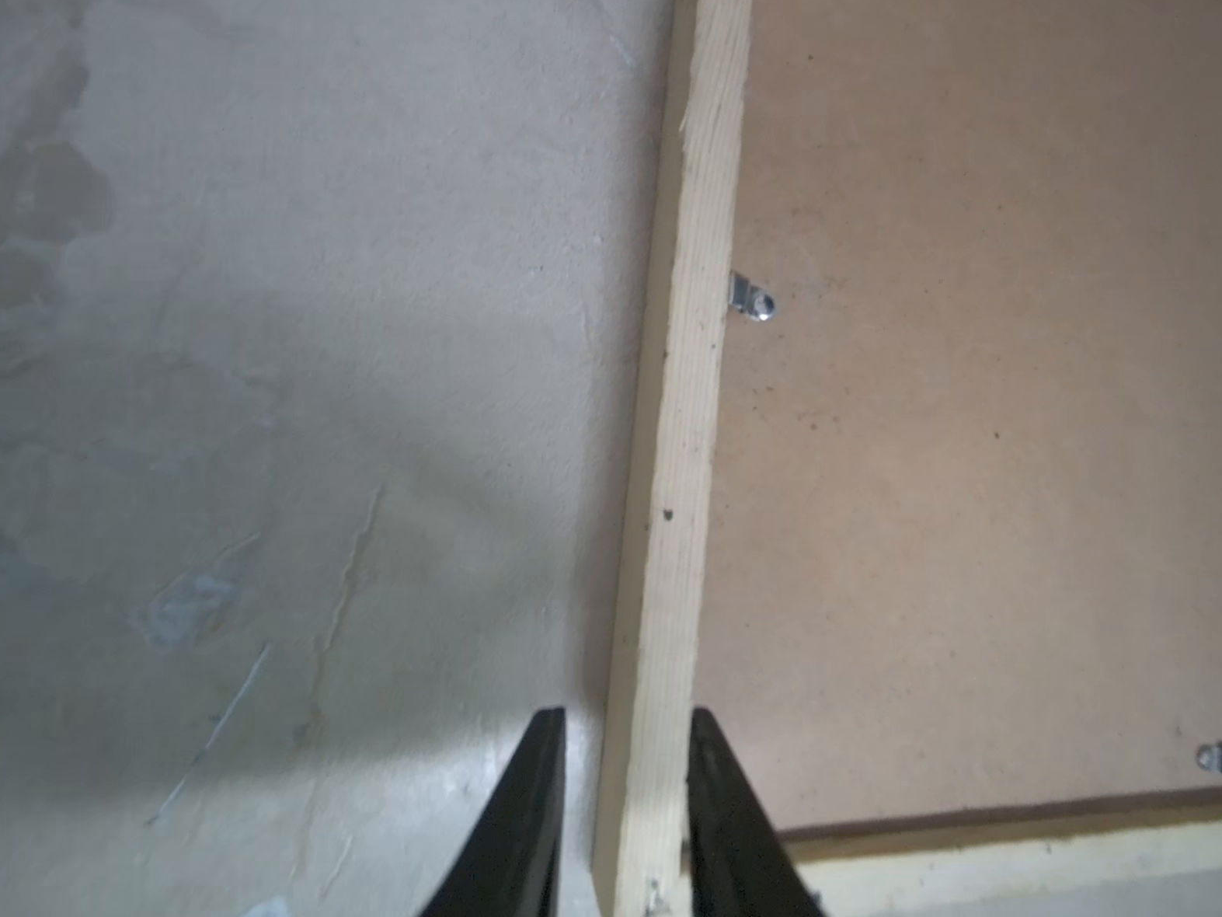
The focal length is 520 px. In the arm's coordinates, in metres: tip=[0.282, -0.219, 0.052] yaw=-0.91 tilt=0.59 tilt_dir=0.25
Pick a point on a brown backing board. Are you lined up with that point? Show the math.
Brown backing board: pixel (1053, 500)
Where the gripper would land: (580, 670)
Gap right in the picture ≈ 0.152 m
Gap up in the picture ≈ 0.038 m
Picture right, in the arm's axes = (cos(yaw), sin(yaw)) = (cos(-0.91), sin(-0.91)) = (0.614, -0.790)
Picture up, in the arm's axes = (-sin(yaw), cos(yaw)) = (0.790, 0.614)
Move = gap right * picture right + gap up * picture up = 0.152 * (0.614, -0.790) + 0.038 * (0.790, 0.614) = (0.123, -0.097) m
New position = tip + move = (0.282, -0.219) + (0.123, -0.097) = (0.405, -0.316) m
Length of the move = sqrt(0.123^2 + (-0.097)^2) = 0.157 m
Lined up (within 0.02 m)? 0.157 >= 0.02, so no
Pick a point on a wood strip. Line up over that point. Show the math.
Wood strip: pixel (660, 753)
Where the gripper would land: (580, 670)
Gap right in the picture ≈ 0.014 m
Gap up in the picture ≈ -0.011 m
Picture right, in the arm's axes = (cos(yaw), sin(yaw)) = (cos(-0.91), sin(-0.91)) = (0.614, -0.790)
Picture up, in the arm's axes = (-sin(yaw), cos(yaw)) = (0.790, 0.614)
Move = gap right * picture right + gap up * picture up = 0.014 * (0.614, -0.790) + (-0.011) * (0.790, 0.614) = (0.000, -0.018) m
New position = tip + move = (0.282, -0.219) + (0.000, -0.018) = (0.282, -0.237) m
Length of the move = sqrt(0.000^2 + (-0.018)^2) = 0.018 m
Lined up already (within 0.02 m)? 0.018 < 0.02, so yes
